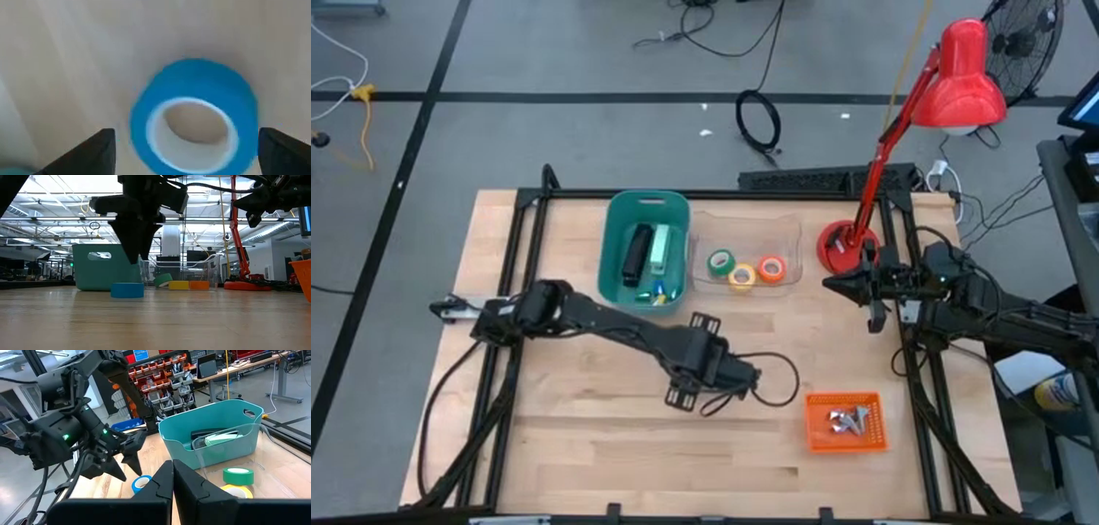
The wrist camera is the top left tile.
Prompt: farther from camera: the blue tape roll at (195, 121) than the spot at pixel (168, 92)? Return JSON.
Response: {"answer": true}

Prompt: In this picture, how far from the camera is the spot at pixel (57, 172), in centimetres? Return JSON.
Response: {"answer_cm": 7.4}

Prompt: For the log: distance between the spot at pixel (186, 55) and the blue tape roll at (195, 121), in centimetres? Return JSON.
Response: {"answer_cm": 3.9}

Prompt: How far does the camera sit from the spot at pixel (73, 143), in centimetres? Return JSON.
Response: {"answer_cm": 21.4}

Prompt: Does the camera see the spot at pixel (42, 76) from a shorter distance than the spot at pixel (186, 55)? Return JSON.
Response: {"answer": false}

